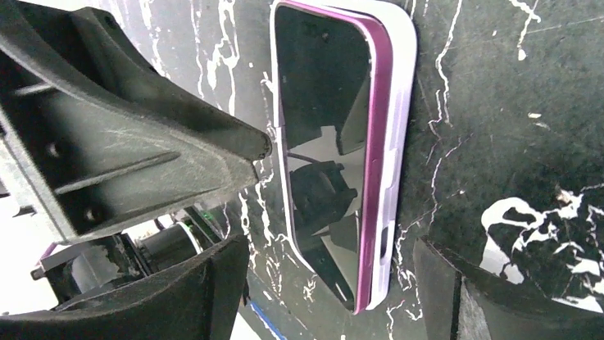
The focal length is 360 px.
To be level with the purple-edged phone, the gripper must still advance 4.2 centimeters.
